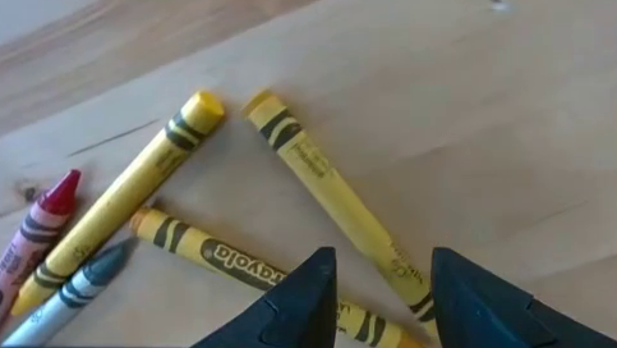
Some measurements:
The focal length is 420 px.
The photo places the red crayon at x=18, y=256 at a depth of 12.4 cm.
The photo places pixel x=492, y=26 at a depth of 9.4 cm.
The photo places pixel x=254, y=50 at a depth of 10.5 cm.
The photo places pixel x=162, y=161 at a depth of 11.0 cm.
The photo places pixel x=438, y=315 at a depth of 9.3 cm.
